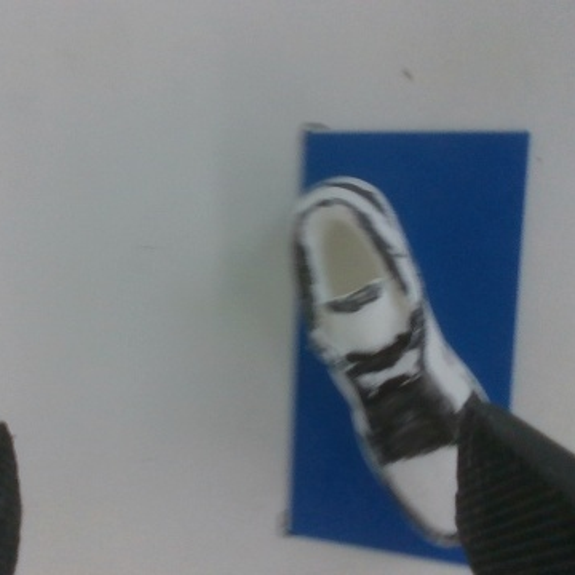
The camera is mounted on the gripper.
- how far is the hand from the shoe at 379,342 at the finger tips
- 178 mm
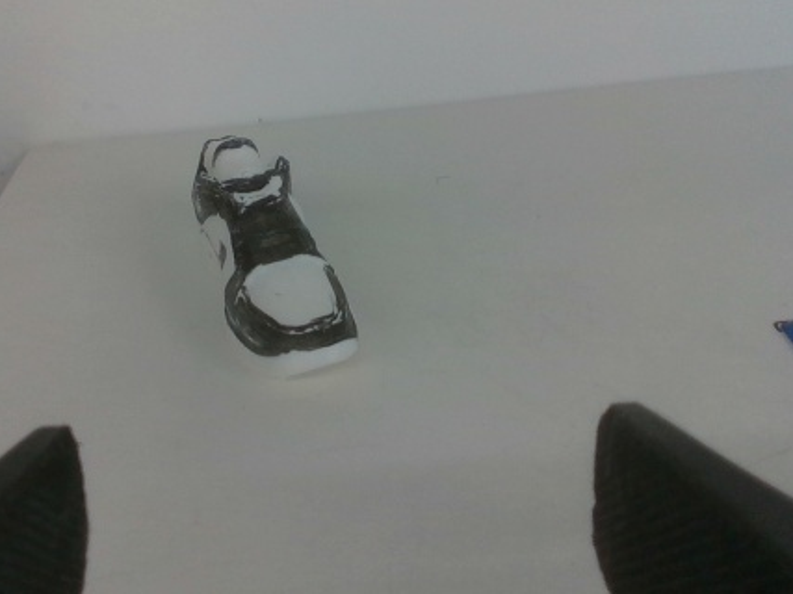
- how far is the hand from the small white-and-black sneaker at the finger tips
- 263 mm
